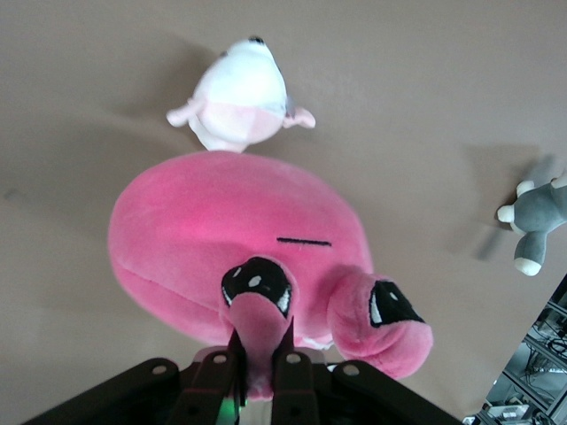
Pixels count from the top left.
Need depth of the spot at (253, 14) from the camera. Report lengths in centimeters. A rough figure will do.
Roughly 47cm
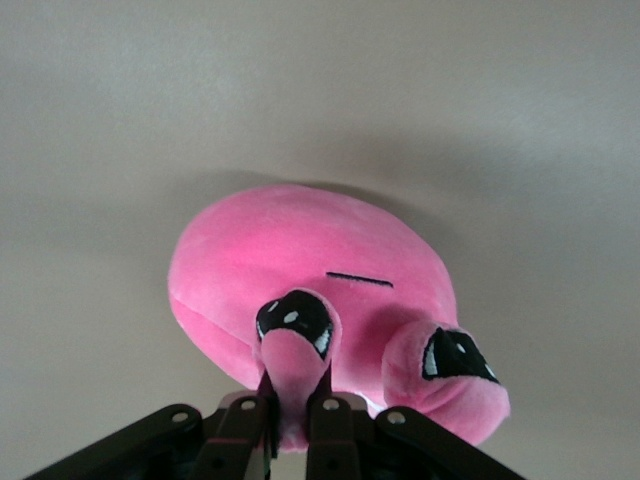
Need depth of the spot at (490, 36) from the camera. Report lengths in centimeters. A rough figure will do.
Roughly 27cm
